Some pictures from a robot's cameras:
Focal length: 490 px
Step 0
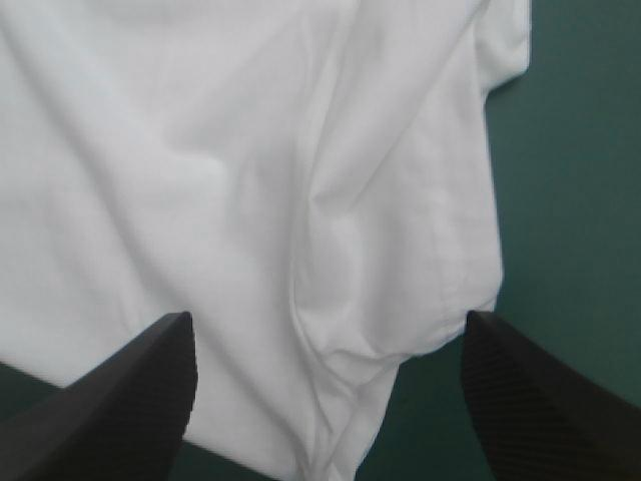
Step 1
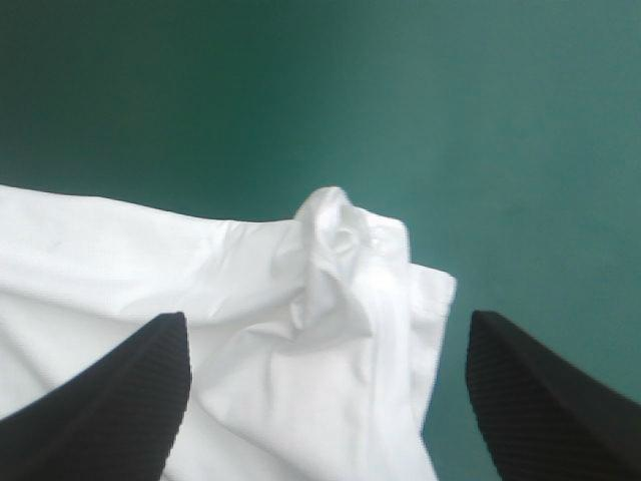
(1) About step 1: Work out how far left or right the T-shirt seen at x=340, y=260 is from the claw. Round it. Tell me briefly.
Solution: Should be 1 cm to the right.
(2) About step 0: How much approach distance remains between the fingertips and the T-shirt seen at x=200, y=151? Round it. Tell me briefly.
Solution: 12 cm from the fingertips.
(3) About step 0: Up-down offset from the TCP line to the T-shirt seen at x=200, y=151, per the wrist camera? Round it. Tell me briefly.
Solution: Jog 2 cm up.
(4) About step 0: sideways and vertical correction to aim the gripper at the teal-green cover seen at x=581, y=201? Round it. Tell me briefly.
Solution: Translate 10 cm to the right and 1 cm up.
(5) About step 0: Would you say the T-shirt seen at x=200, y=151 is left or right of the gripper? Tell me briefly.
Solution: That's left.
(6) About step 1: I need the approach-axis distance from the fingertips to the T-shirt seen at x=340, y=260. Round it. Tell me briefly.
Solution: 15 cm or so.
